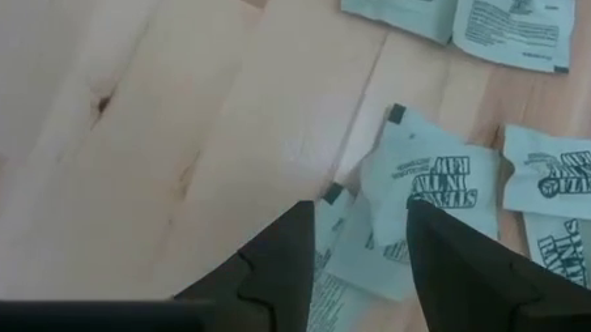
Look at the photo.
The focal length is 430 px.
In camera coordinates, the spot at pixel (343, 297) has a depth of 0.146 m.
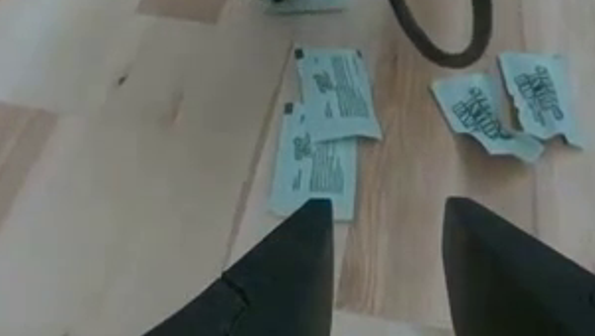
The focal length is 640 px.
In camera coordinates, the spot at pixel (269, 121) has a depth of 0.301 m.
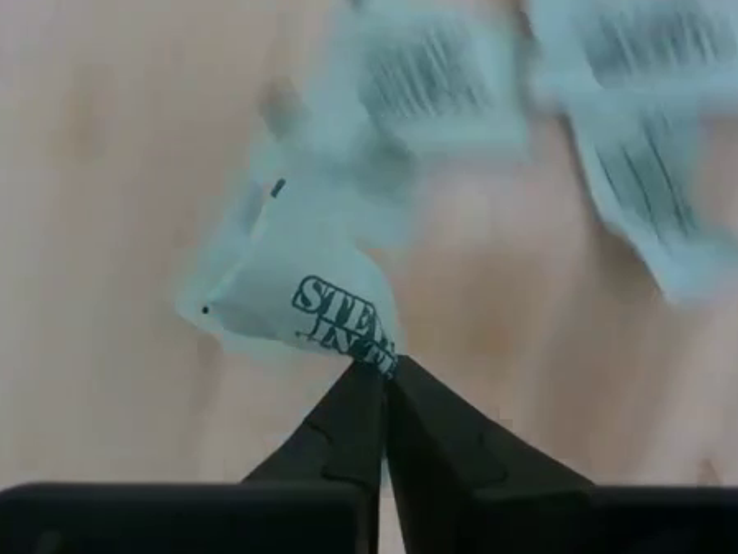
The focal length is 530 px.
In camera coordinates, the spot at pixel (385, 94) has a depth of 0.135 m.
